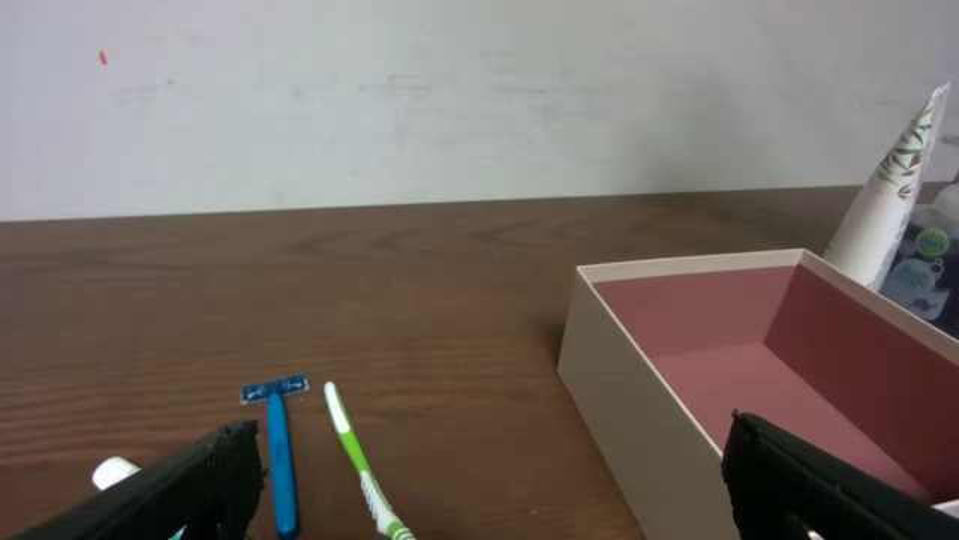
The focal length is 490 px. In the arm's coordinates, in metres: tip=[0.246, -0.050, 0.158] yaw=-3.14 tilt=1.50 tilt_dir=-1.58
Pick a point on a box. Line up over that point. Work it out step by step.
Box: at (751, 332)
Where the gripper would land: below the image
Gap right in the image: about 0.234 m
Gap up in the image: about 0.256 m
Image right, in the arm's axes = (cos(yaw), sin(yaw)) = (cos(-3.14), sin(-3.14)) = (-1.000, -0.002)
Image up, in the arm's axes = (-sin(yaw), cos(yaw)) = (0.002, -1.000)
Move = gap right * image right + gap up * image up = 0.234 * (-1.000, -0.002) + 0.256 * (0.002, -1.000) = (-0.233, -0.256) m
New position = tip + move = (0.246, -0.050) + (-0.233, -0.256) = (0.013, -0.306) m
Distance to move = sqrt((-0.233)^2 + (-0.256)^2) = 0.346 m
Already lined up (within 0.02 m)? 0.346 >= 0.02, so no
